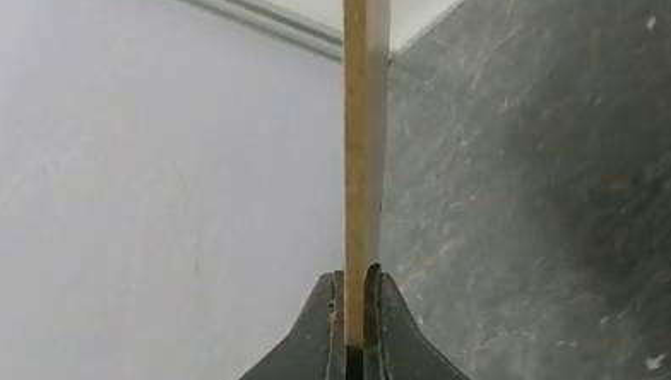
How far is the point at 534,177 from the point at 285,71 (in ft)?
1.618

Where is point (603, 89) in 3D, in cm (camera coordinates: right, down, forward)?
(16.7, -6.2, 45.6)

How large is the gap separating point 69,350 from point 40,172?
0.641ft

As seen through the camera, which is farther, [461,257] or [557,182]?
[461,257]

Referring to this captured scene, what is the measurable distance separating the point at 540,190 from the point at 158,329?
19.82 inches

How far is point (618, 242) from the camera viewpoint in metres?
0.394

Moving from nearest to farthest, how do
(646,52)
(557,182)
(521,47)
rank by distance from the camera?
(646,52) < (557,182) < (521,47)

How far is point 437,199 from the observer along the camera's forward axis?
0.642 meters

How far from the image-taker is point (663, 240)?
14.30 inches

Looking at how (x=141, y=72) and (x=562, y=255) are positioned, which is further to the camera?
(x=141, y=72)

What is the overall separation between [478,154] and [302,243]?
0.355 meters

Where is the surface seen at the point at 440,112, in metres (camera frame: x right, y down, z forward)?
(0.100, -0.073, 0.698)

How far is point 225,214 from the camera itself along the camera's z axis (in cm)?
87.5

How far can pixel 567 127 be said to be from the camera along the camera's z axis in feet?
1.580

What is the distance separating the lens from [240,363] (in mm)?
852

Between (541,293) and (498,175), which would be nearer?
(541,293)

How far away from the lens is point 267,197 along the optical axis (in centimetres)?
89.5

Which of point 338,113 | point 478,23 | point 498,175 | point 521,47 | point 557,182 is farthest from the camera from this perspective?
point 338,113

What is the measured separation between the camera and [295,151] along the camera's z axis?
0.916 metres

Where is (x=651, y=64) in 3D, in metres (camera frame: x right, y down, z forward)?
(0.182, -0.072, 0.419)

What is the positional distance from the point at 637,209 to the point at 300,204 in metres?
0.556

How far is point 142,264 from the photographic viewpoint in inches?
32.96

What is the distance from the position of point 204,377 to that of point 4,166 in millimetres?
316
